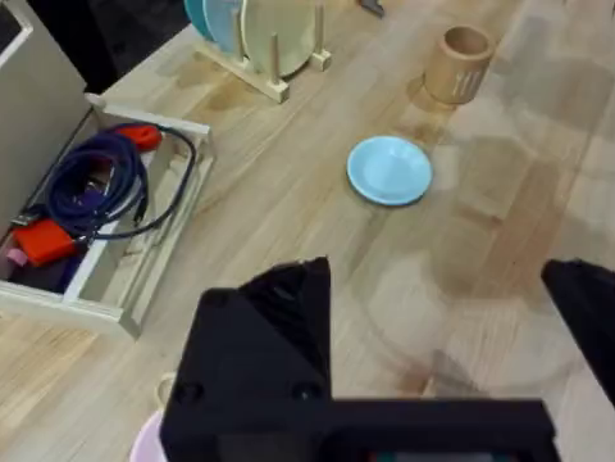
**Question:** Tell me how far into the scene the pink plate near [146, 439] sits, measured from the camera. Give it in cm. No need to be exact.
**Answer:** About 31 cm.

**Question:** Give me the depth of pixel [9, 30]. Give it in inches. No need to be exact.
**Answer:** About 71 in.

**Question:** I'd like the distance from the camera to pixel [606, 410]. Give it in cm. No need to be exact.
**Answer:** About 33 cm.

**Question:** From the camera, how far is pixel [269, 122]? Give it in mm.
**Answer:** About 472 mm.

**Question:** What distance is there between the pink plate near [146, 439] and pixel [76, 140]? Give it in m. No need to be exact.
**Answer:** About 0.25 m.

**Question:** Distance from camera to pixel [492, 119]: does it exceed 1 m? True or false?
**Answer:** False.

